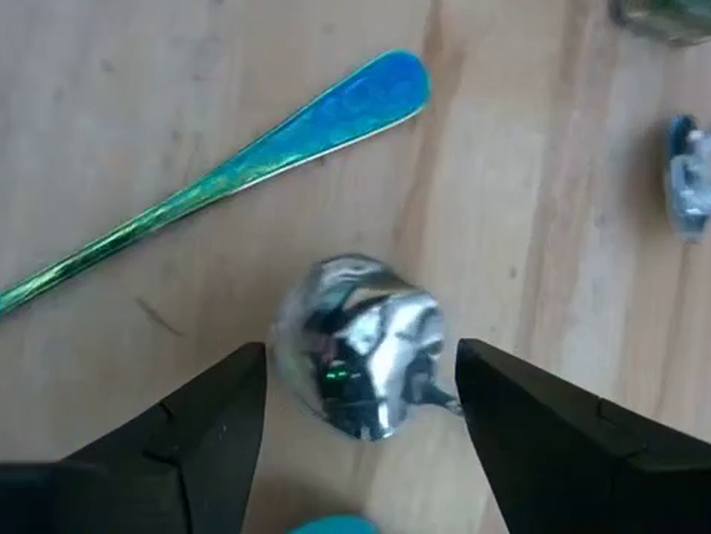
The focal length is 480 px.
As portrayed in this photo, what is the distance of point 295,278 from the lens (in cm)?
11.7

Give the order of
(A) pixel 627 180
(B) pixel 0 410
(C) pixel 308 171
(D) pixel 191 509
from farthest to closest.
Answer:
(A) pixel 627 180
(C) pixel 308 171
(B) pixel 0 410
(D) pixel 191 509

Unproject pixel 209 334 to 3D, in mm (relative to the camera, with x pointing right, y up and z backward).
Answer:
(-34, -16, -109)

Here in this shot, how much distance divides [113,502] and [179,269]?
70 millimetres

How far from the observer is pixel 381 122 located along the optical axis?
0.124 m

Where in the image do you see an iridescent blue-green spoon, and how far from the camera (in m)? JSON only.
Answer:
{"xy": [193, 195], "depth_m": 0.104}

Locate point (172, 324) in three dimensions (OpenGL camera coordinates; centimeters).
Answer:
(-4.1, -1.3, -10.5)

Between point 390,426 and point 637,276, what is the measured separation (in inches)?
4.44

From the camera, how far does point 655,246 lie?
172 millimetres

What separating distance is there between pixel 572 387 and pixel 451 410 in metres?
0.059

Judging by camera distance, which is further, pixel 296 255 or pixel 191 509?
pixel 296 255

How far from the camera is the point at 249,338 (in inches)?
4.44

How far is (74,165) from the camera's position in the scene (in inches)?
3.75

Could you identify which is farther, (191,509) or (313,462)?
(313,462)

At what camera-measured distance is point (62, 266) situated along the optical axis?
0.094m

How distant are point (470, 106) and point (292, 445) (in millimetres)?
103

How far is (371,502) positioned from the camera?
0.129m

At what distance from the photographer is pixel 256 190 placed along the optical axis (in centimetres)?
11.2
